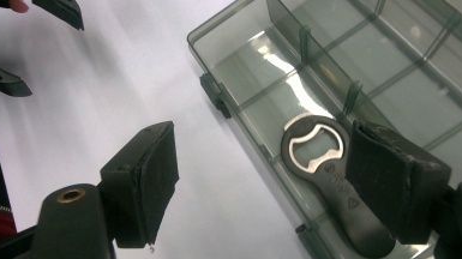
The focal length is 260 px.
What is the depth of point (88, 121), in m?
0.24
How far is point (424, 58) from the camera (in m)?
0.18
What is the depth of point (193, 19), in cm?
23.9
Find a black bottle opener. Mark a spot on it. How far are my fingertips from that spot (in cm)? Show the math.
Where the fingertips would meet: pixel (263, 158), depth ≈ 11.2 cm
Black bottle opener: pixel (367, 234), depth ≈ 15.4 cm
Ahead = object depth − fingertip depth = 15.4 − 11.2 = 4.2 cm
Right of the fingertips ≈ 6.5 cm
Down from the fingertips ≈ 4.7 cm
Distance = √(ahead² + right² + down²) = √(4.2² + 6.5² + 4.7²) = 9.1 cm
